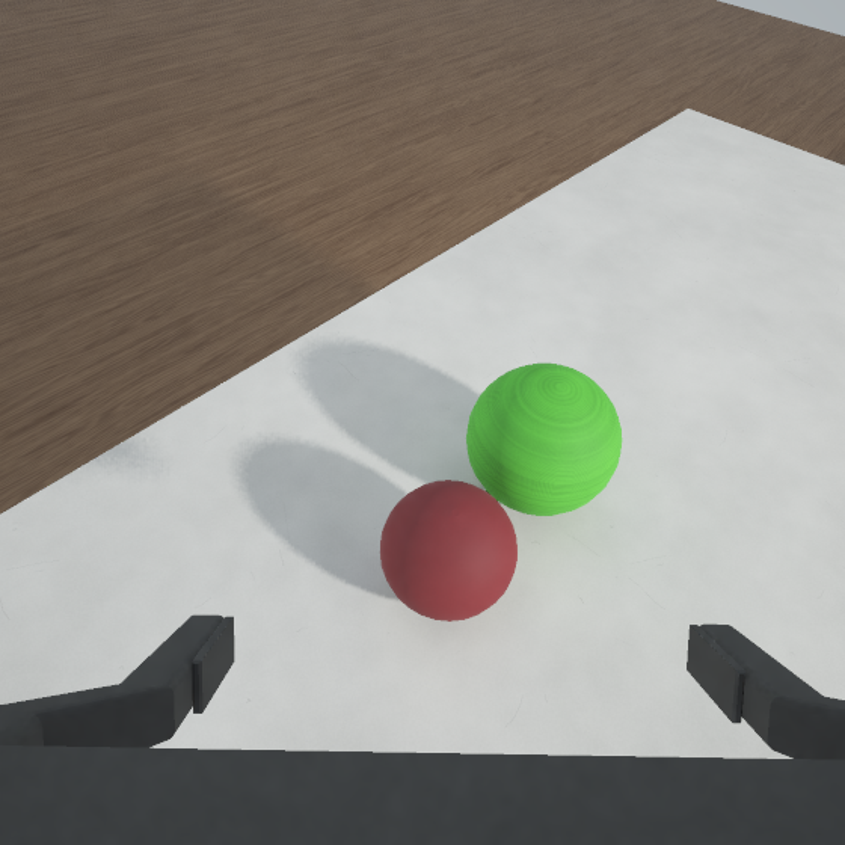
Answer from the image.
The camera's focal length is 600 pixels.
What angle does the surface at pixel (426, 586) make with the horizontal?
Approximately 63 degrees
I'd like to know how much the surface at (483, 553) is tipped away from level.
Approximately 37 degrees
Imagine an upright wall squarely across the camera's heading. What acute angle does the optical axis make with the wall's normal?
Approximately 49 degrees
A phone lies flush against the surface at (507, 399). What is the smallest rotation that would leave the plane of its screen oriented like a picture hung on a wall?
Approximately 53 degrees
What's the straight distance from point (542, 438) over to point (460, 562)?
Approximately 5.9 centimetres
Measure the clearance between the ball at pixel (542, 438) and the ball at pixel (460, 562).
Approximately 0.7 centimetres
